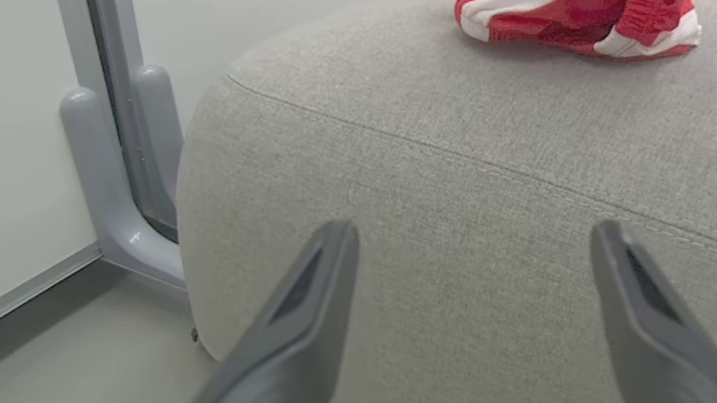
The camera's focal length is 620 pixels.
For this image, determine the depth of the clothing at <577, 6>. Measure in cm.
32 cm.
For this image, determine the depth of the seat at <696, 175>. Measure in cm.
26 cm.
For this image, determine the depth of the spot at <4, 9>. Measure in cm.
57 cm.
For this image, determine the depth of the spot at <98, 31>. Measure in cm.
66 cm.
For this image, determine the depth of the spot at <106, 248>. Measure in cm.
72 cm.
